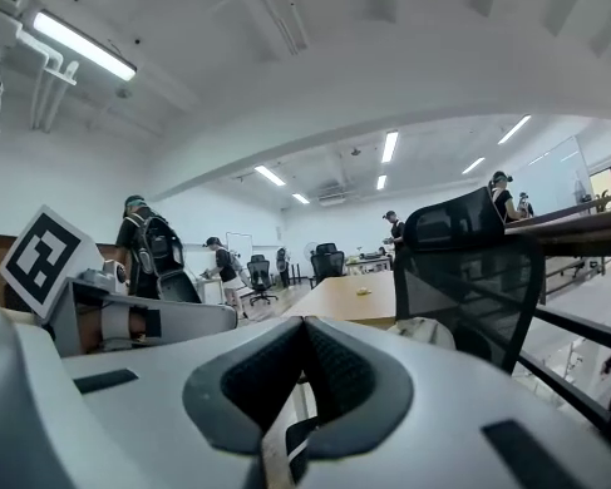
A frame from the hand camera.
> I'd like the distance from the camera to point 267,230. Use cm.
It's about 581.1 cm away.
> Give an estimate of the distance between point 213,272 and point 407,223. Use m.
Best guess: 3.384 m.
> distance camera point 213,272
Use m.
3.277 m, roughly.
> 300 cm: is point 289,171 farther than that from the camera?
yes
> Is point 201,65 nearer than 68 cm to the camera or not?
no
